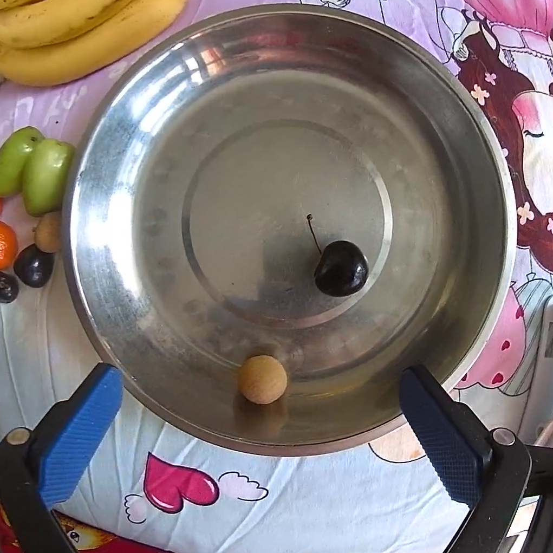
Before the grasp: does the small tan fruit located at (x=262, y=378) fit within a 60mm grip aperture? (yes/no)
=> Yes.
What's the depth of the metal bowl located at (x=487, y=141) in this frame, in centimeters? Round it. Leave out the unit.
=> 13
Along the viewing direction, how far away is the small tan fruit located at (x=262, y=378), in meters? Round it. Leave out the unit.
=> 0.17
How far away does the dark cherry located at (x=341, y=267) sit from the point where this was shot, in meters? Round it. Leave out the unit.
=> 0.15
